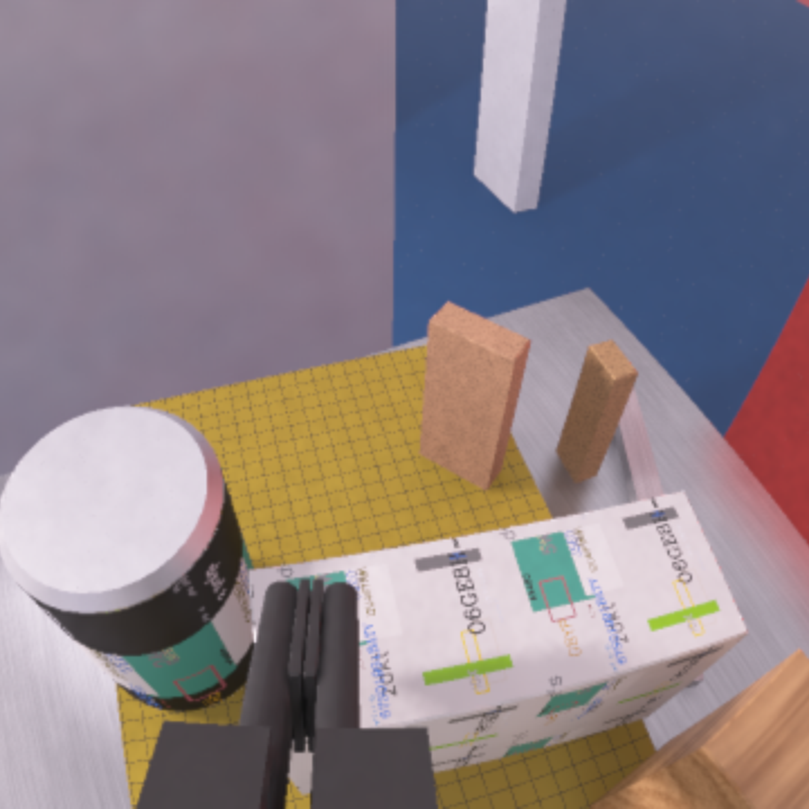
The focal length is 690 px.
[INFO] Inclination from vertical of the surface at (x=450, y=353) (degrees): 0
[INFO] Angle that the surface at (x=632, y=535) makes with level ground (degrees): 0
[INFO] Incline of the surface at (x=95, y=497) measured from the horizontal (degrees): 0
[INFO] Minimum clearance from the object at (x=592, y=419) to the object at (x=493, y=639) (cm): 7
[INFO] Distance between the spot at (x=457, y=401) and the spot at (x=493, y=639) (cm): 13
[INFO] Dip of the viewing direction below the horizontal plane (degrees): 50
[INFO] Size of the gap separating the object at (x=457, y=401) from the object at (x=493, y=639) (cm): 7
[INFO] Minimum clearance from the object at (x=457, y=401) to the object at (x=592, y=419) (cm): 3
